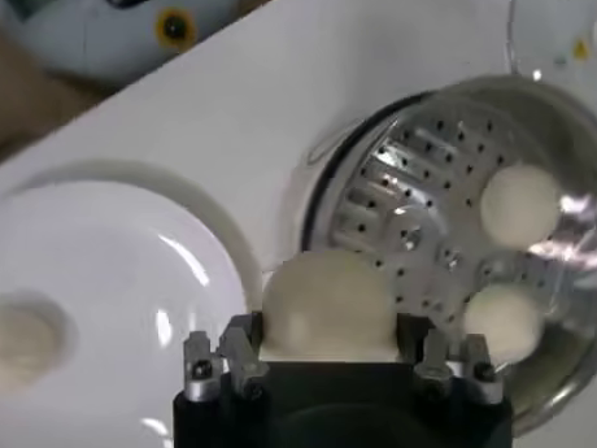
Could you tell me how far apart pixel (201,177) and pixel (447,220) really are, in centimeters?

26.7 cm

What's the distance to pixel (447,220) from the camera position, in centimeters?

39.8 cm

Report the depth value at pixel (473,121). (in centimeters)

39.2 cm

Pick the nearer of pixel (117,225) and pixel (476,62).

pixel (117,225)

